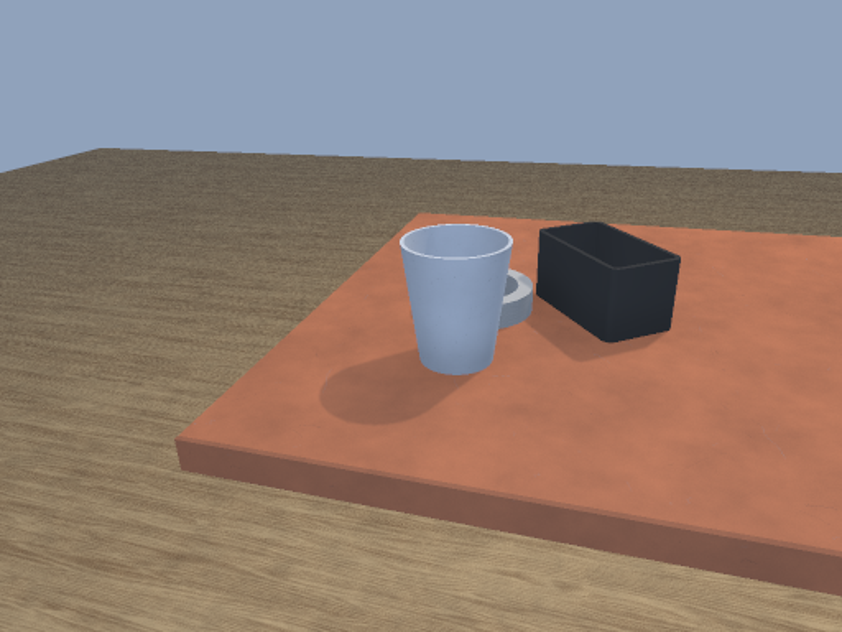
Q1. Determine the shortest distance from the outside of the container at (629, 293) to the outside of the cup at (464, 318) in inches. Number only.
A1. 3.4

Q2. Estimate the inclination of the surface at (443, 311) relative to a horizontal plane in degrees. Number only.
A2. 83

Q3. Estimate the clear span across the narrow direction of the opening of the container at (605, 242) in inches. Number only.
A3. 2.5

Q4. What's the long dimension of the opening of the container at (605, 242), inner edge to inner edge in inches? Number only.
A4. 4.6

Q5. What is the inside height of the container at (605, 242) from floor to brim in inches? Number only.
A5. 2.4

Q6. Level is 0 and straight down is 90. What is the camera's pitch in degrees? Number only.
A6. 25

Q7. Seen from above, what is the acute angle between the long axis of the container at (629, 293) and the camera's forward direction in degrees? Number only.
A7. 20

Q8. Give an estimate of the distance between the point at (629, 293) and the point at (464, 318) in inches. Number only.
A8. 6.0

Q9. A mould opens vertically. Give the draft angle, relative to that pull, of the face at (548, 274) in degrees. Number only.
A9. 0

